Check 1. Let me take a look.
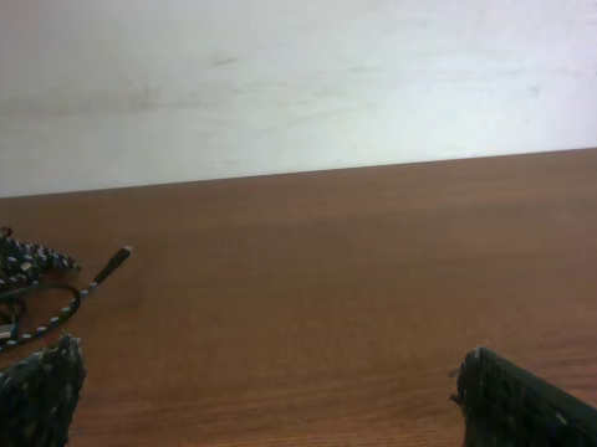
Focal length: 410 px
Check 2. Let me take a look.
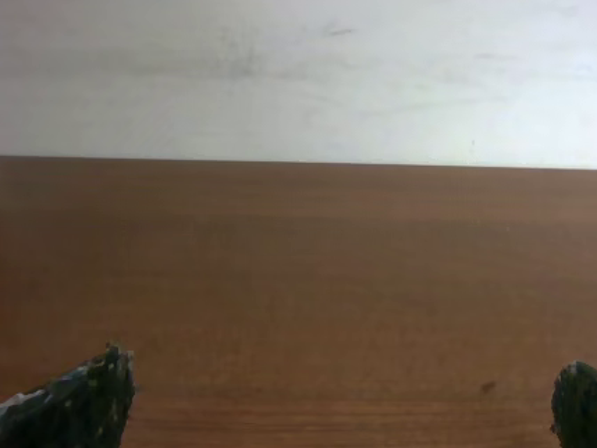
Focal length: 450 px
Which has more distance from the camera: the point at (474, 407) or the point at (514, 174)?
the point at (514, 174)

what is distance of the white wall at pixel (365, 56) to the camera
554 mm

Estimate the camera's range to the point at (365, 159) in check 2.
624 mm

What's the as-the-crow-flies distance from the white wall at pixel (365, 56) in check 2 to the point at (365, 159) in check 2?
138 mm

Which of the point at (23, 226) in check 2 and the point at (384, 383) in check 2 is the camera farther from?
the point at (23, 226) in check 2

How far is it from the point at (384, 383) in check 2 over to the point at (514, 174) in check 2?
399 mm

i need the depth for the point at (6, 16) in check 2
597 mm

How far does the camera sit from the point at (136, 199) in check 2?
563 mm

